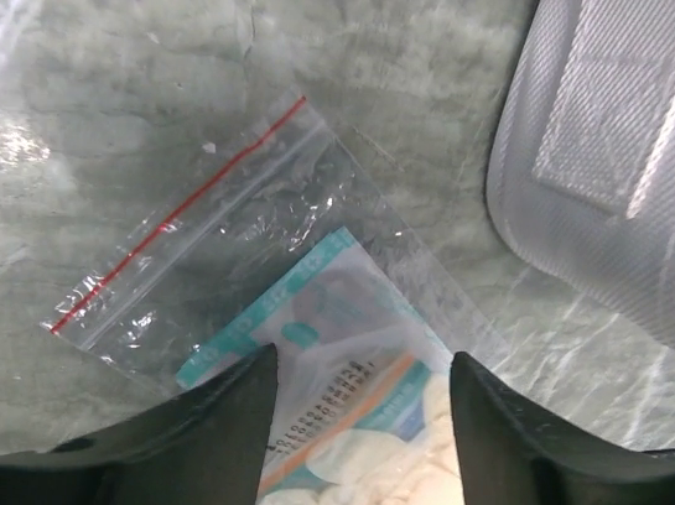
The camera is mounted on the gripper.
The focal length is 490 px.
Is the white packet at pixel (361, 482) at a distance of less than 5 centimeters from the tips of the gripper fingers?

no

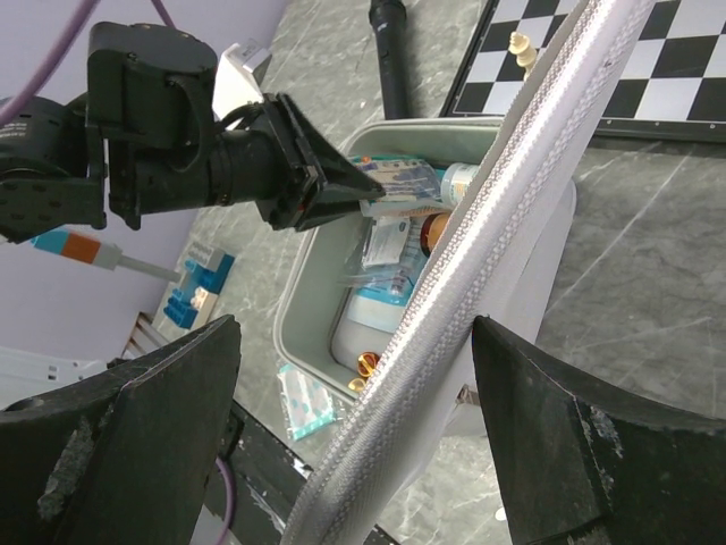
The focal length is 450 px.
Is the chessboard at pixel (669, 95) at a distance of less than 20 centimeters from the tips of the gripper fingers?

no

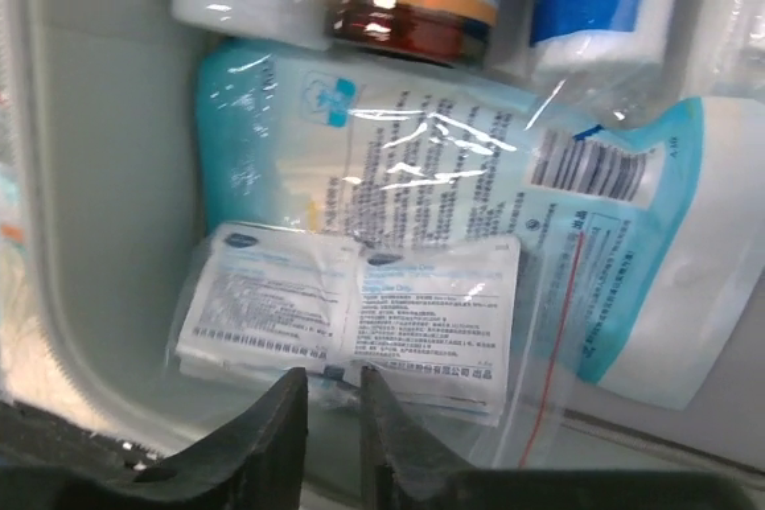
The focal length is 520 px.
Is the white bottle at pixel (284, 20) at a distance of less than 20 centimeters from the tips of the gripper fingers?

yes

